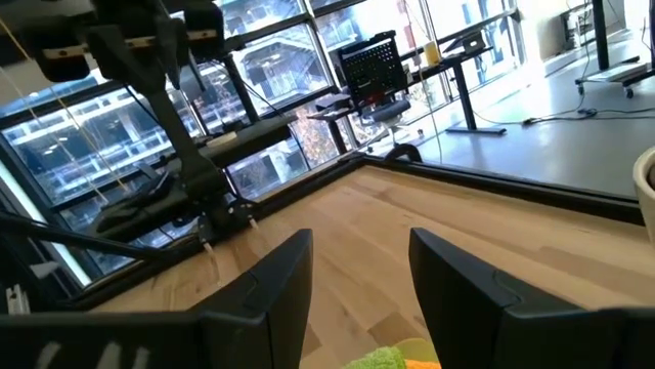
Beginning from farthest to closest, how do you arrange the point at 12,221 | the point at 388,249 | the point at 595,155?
the point at 595,155, the point at 12,221, the point at 388,249

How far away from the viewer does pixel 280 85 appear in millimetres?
3570

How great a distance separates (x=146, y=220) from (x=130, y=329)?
0.88 meters

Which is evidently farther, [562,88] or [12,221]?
[562,88]

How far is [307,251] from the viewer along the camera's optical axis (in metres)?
0.09

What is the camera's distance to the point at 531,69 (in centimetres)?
453.2

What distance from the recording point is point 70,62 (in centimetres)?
36.7

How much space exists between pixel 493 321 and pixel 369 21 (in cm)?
408.9

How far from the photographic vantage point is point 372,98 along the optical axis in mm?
2522

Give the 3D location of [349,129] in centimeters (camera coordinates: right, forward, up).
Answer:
(15.4, 322.0, 54.1)

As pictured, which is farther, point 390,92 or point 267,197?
point 390,92

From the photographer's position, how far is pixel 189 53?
0.39 metres

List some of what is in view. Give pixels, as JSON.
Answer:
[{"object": "green towel", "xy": [384, 360]}]

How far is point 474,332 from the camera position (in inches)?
2.65

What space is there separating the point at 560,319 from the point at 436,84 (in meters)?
4.03

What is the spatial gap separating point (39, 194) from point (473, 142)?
4.32 m

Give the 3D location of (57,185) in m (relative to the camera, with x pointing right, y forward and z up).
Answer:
(-2.805, 3.333, 0.006)

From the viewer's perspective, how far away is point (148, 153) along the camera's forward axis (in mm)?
3562
